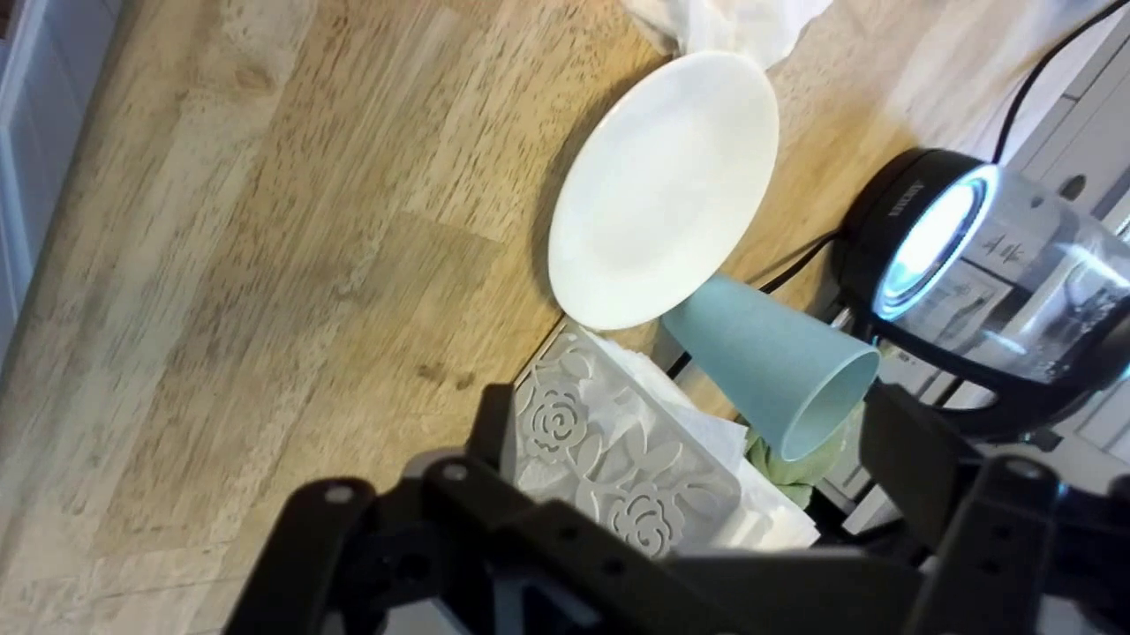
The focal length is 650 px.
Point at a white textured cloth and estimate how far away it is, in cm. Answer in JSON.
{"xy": [751, 27], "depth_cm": 34.8}
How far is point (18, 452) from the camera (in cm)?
23.3
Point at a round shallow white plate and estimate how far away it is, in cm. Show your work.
Pixel: (660, 195)
Endpoints: (575, 320), (749, 60)
Apparent span = √((749 - 575)² + (320 - 60)²) = 313 px
True span ≈ 17.2 cm
Depth = focal length × true span / apparent span = 650 × 17.2 / 313 = 35.7 cm
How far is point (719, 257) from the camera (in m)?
0.437
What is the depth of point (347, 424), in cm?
32.7
